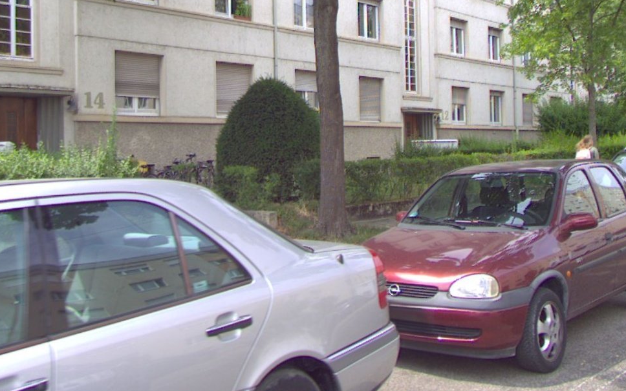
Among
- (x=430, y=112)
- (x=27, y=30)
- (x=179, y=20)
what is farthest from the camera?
(x=430, y=112)

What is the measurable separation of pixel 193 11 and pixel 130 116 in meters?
3.79

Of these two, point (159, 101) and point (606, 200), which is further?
point (159, 101)

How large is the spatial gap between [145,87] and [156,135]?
1.33 m

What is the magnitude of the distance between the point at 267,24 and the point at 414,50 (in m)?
9.75

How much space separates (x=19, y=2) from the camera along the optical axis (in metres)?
14.7

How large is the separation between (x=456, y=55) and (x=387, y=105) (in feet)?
18.8

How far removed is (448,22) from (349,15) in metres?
7.00

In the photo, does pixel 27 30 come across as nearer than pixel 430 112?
Yes

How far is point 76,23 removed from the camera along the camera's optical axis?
50.7 ft

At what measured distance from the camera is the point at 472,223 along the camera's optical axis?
6.70 metres

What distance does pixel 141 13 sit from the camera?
16869mm

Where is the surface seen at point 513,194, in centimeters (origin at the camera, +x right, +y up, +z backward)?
(192, 3, -662)

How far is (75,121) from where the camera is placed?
51.3 feet

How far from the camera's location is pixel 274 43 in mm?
20779

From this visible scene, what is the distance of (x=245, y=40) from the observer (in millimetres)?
19800

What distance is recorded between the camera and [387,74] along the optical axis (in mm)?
25615

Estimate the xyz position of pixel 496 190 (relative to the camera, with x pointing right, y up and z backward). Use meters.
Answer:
(1.78, 0.07, -6.65)

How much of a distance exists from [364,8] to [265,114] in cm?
1303

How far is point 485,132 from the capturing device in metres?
29.0

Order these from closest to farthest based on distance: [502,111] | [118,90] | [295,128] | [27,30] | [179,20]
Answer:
[295,128]
[27,30]
[118,90]
[179,20]
[502,111]

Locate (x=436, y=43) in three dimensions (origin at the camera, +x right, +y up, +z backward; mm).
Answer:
(5286, 6381, -28440)

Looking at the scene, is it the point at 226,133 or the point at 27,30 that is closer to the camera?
the point at 226,133
